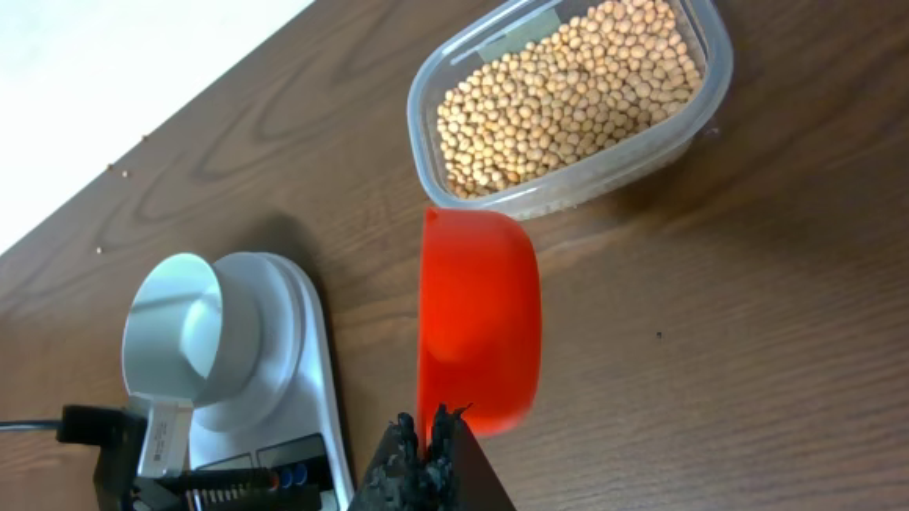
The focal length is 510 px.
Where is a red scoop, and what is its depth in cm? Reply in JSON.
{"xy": [481, 320], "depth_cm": 11.1}
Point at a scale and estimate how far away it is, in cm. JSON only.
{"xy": [307, 376], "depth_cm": 36.7}
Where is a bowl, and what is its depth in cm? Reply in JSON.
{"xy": [198, 320], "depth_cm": 41.4}
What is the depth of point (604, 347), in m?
0.287
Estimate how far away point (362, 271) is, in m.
0.392
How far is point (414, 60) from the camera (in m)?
0.409
